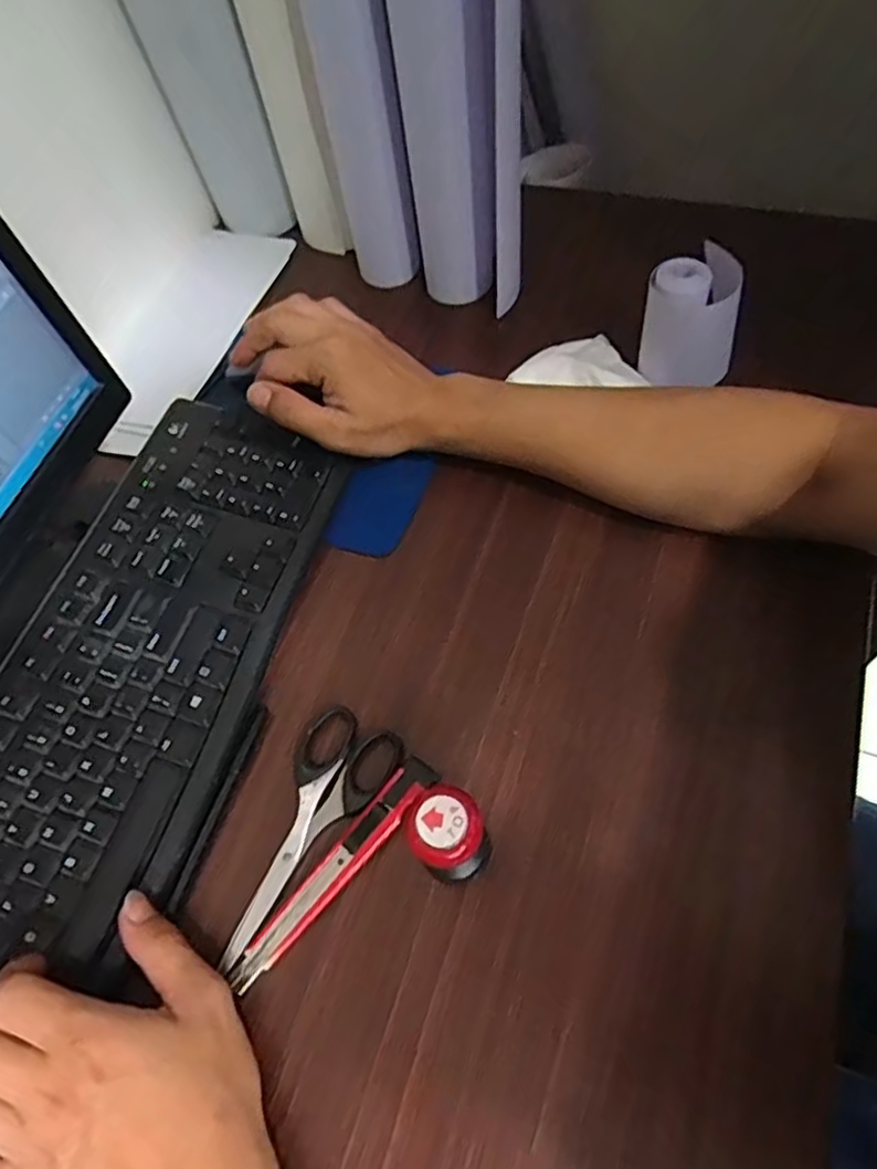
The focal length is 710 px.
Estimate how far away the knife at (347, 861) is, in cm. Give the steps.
Opposite edges: (425, 765), (233, 993)
True size parallel to the image plane ≈ 15.9 cm
Apparent size = √((425 - 233)² + (993 - 765)²) = 298 px
Distance = focal length × true size / apparent size = 710 × 15.9 / 298 = 37.9 cm
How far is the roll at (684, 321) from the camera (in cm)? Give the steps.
Opposite edges: (707, 239), (685, 386)
True size parallel to the image plane ≈ 10.3 cm
Apparent size = √((707 - 685)² + (386 - 239)²) = 149 px
Distance = focal length × true size / apparent size = 710 × 10.3 / 149 = 49.1 cm
